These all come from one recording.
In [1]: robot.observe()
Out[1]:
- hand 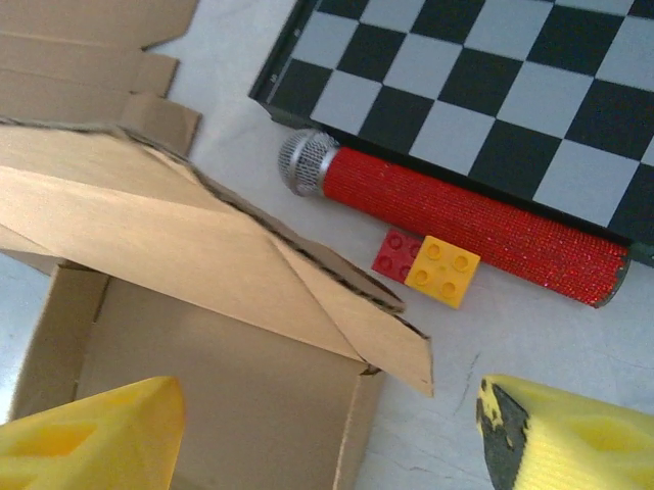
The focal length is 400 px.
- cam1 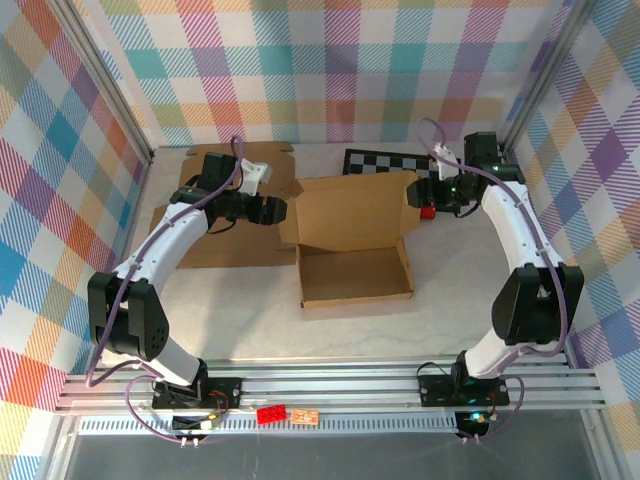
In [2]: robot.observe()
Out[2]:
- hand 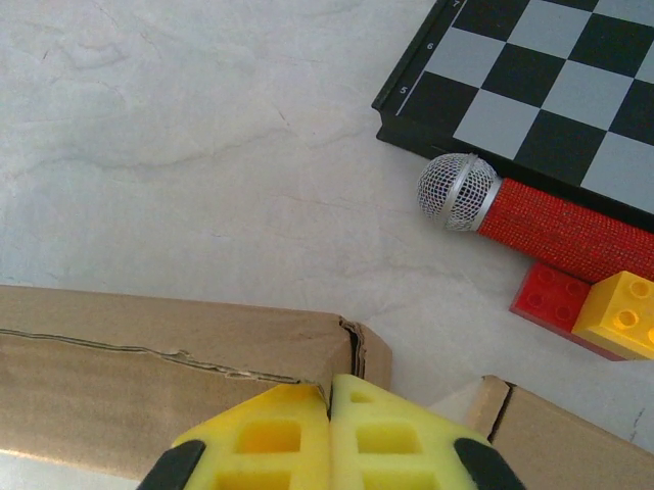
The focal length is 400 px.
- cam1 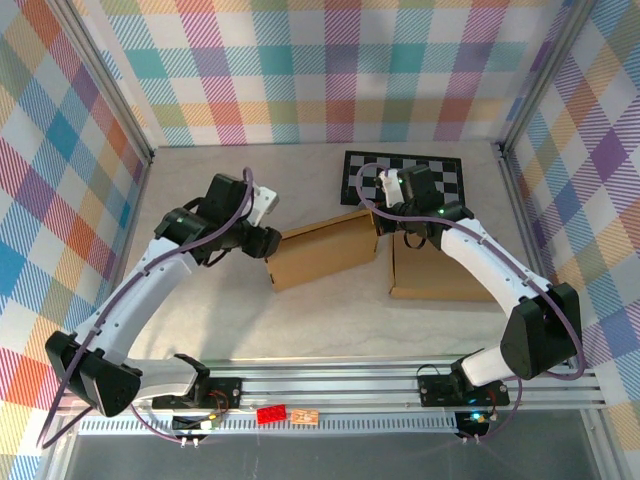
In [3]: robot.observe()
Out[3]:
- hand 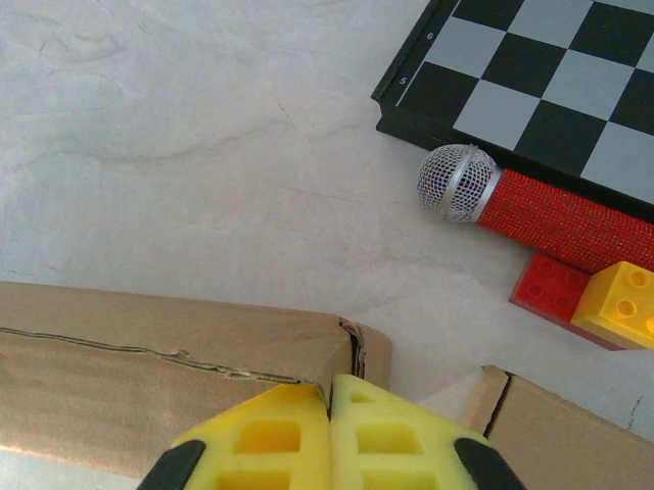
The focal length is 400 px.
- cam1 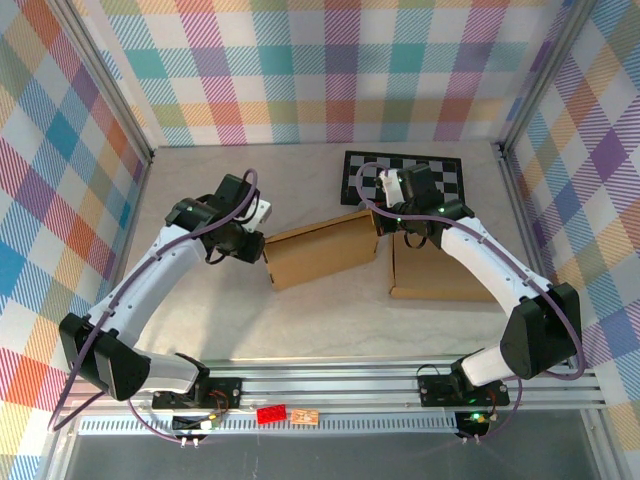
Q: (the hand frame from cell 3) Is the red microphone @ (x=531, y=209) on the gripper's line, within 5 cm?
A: No
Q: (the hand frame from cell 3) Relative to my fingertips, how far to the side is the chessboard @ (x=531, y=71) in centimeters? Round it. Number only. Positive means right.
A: 13
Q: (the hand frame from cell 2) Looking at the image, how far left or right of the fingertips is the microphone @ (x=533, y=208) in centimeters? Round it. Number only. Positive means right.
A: 12
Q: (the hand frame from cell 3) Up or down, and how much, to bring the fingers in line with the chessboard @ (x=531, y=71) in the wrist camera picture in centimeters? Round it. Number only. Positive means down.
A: -6
